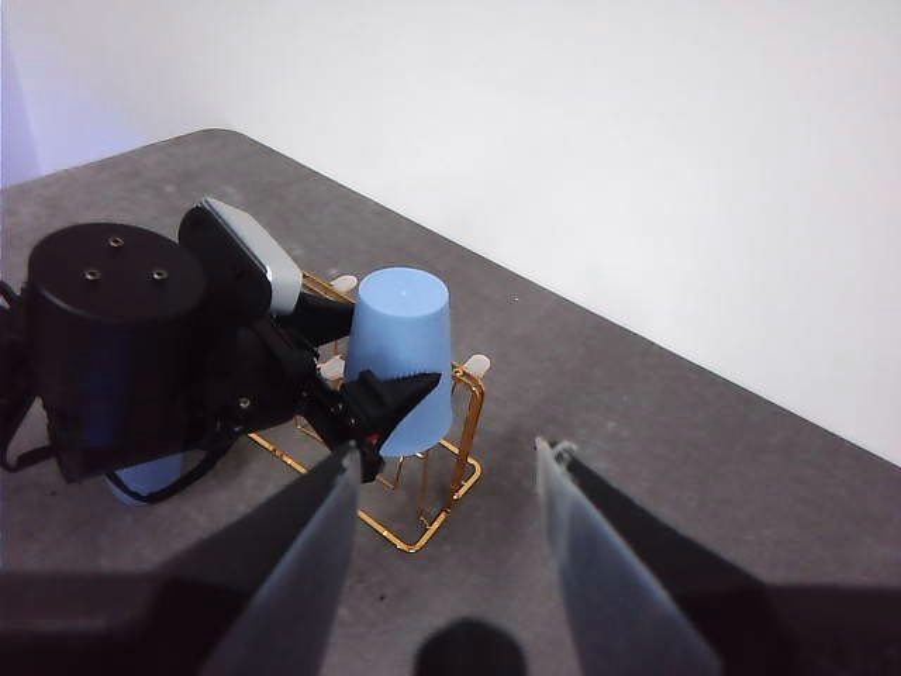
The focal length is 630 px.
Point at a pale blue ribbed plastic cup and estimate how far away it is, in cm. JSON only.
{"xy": [401, 313], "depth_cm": 35.2}
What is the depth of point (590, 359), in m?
0.826
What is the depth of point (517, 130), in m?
0.839
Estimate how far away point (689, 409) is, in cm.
79.0
